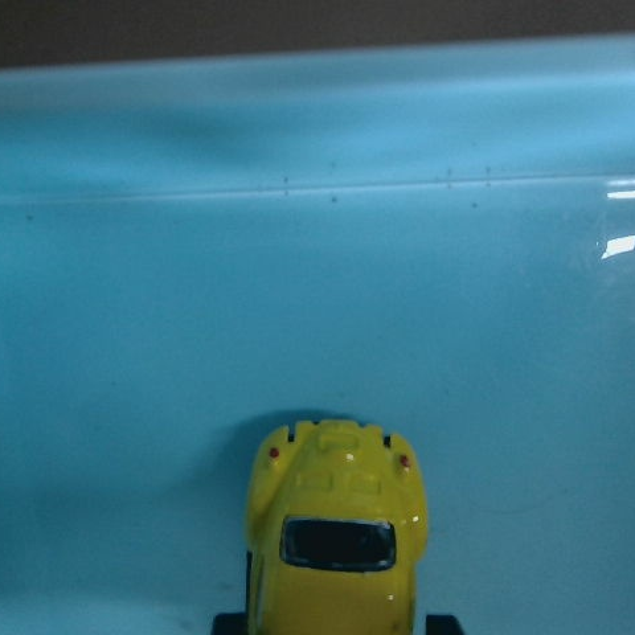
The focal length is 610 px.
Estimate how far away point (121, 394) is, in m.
0.174
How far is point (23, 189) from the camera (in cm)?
16.5
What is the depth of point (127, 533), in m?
0.181
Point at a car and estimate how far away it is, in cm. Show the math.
Location: (336, 499)
Edge pixels: (246, 527), (427, 527)
Span in the image = 427 - 246 = 181 px
True span ≈ 4.3 cm
Depth = focal length * true span / span in the image = 610 * 4.3 / 181 = 14.5 cm
